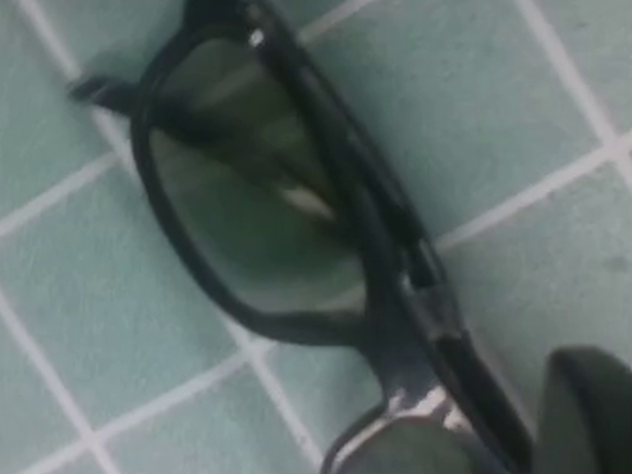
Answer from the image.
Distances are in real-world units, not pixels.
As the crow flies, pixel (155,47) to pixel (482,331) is 0.085 metres.
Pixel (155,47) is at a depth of 0.223 metres.
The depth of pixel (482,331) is 0.229 metres.
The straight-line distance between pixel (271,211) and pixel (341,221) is 0.014 metres.
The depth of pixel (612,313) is 0.227 metres.
